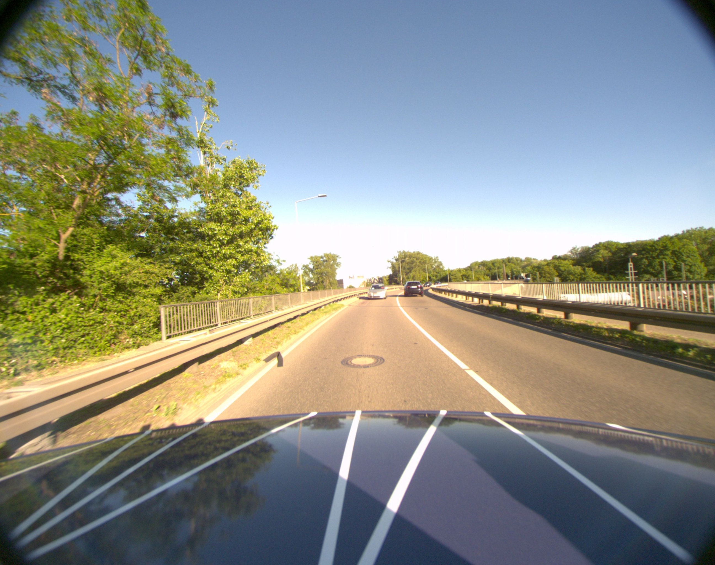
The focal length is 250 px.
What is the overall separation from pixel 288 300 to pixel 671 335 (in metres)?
16.1

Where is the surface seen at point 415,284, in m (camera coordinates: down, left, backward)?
(-0.09, -5.42, -23.91)

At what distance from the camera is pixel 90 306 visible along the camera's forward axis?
21.1ft

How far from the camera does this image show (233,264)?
10.7 metres

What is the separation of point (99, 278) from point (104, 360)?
2214mm

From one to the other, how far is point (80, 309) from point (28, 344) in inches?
55.7

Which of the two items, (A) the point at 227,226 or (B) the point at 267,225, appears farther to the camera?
(B) the point at 267,225

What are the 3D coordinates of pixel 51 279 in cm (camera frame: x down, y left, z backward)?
(-12, 709, -580)

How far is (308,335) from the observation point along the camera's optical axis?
26.9 feet

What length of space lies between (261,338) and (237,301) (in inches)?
176

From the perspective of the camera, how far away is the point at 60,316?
5.90 m

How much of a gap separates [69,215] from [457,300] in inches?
746

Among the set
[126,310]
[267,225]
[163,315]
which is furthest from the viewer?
[267,225]

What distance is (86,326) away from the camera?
6.18 m

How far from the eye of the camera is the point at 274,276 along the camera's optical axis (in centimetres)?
2049

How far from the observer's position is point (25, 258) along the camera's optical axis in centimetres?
545

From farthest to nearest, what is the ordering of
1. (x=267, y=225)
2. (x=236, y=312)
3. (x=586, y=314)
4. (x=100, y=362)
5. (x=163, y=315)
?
1. (x=267, y=225)
2. (x=236, y=312)
3. (x=163, y=315)
4. (x=586, y=314)
5. (x=100, y=362)

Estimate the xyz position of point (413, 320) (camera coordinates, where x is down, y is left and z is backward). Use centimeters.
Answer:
(149, -227, -1043)

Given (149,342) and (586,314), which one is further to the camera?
(149,342)

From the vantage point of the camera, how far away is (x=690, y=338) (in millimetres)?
5539

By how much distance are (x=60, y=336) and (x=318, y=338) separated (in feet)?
19.6

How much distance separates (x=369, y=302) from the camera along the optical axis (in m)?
20.3

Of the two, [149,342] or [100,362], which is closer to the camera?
[100,362]
